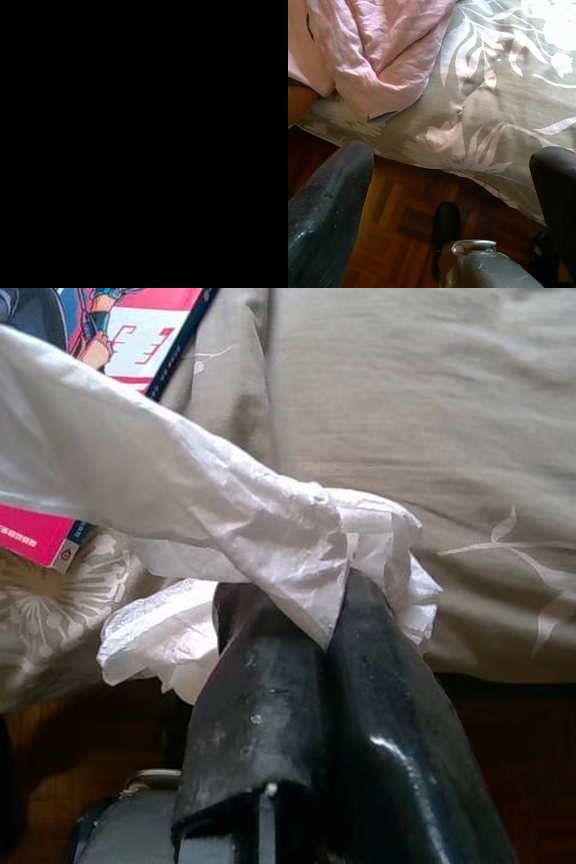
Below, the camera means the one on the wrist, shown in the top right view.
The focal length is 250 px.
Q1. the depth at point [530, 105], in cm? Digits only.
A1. 23.1

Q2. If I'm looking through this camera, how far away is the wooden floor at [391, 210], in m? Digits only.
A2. 0.654

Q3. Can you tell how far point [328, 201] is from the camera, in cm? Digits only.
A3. 6.1

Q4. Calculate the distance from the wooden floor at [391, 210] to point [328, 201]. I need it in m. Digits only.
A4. 0.622

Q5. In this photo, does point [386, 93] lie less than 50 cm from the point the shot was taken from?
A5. yep

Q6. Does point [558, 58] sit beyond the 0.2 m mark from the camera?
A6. yep

